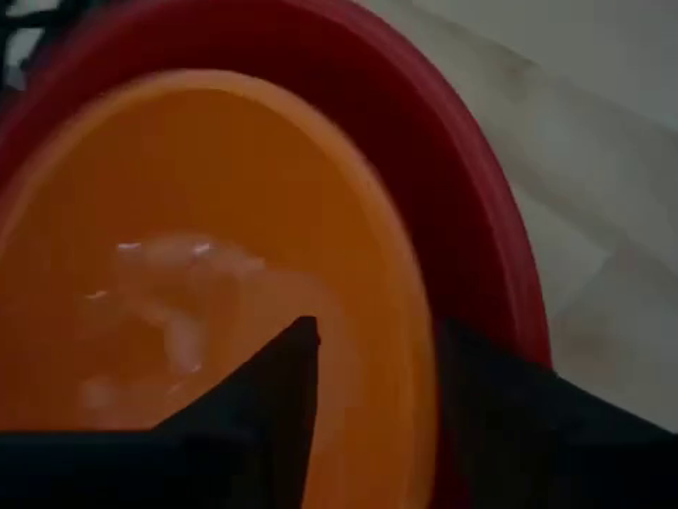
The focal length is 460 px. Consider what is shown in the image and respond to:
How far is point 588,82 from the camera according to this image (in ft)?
0.648

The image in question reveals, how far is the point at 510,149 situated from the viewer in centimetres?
20.9

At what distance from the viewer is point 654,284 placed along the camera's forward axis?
175 millimetres

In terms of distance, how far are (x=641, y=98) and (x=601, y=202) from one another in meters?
0.047

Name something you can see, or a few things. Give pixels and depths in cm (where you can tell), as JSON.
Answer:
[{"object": "red bowl", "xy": [486, 212]}, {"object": "orange bowl", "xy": [175, 255], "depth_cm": 18.9}]

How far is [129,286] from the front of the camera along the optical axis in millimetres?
195

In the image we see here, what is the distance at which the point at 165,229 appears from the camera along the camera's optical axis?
0.189 meters

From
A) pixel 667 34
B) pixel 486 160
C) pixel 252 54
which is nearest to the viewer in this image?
pixel 486 160

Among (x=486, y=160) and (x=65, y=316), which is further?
(x=65, y=316)

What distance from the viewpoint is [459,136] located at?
0.389 ft

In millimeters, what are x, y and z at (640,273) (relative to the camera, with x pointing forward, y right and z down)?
(178, 120, 8)

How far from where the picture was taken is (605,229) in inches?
7.31

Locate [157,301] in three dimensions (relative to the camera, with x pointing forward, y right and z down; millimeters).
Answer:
(192, -76, 20)

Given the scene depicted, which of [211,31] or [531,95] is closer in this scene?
[211,31]

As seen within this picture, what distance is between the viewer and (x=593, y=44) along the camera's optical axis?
19.9cm

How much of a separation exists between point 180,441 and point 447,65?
23.4cm

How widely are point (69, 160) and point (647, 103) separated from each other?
236 mm
